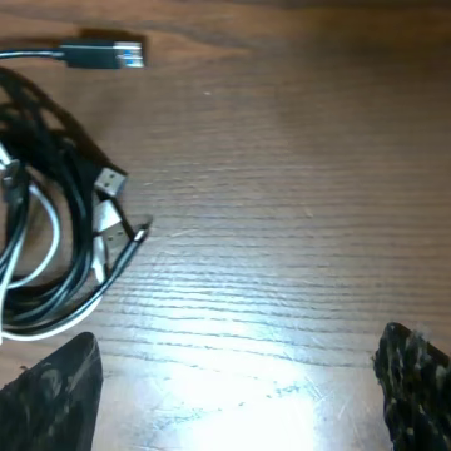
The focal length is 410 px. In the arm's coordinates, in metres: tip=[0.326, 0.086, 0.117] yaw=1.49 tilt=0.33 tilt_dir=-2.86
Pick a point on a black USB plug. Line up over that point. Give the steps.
Black USB plug: pixel (87, 54)
Spot straight below the gripper: (258, 259)
Gap right in the picture ~ -0.088 m
Gap up in the picture ~ 0.106 m
Picture right, in the arm's axes = (cos(yaw), sin(yaw)) = (cos(1.49), sin(1.49)) = (0.081, 0.997)
Picture up, in the arm's axes = (-sin(yaw), cos(yaw)) = (-0.997, 0.081)
Move = gap right * picture right + gap up * picture up = -0.088 * (0.081, 0.997) + 0.106 * (-0.997, 0.081) = (-0.113, -0.079) m
New position = tip + move = (0.326, 0.086) + (-0.113, -0.079) = (0.213, 0.007) m
Length of the move = sqrt((-0.113)**2 + (-0.079)**2) = 0.138 m
Already lined up (within 0.02 m)? 0.138 >= 0.02, so no
